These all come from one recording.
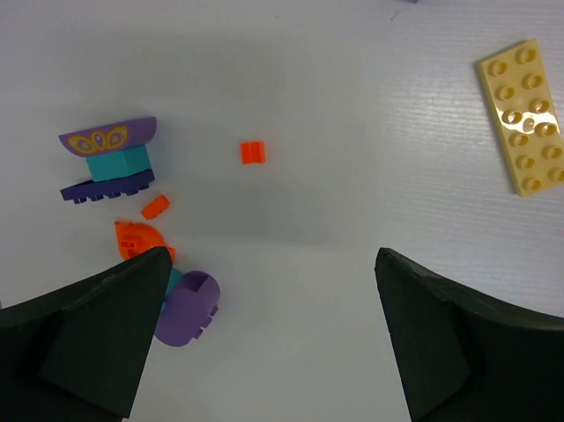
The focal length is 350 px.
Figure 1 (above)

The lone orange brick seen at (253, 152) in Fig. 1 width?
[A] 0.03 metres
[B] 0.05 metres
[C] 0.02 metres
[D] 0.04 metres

C

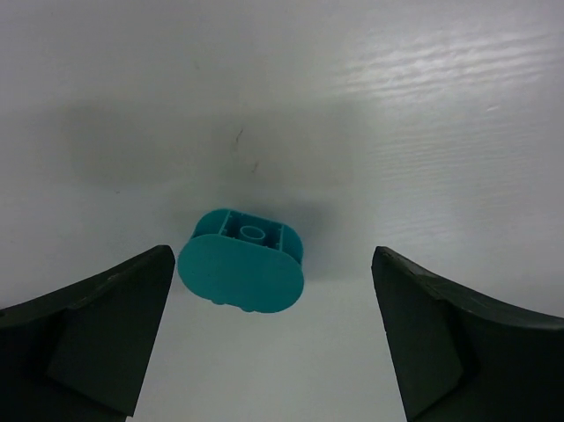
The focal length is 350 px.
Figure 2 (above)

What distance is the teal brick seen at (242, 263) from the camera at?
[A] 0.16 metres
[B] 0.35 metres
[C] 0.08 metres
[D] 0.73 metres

A

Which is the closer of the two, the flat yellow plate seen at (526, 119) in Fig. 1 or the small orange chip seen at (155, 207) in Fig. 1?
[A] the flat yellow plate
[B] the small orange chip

A

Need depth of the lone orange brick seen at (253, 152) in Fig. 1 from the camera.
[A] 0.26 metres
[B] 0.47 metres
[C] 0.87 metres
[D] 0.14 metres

A

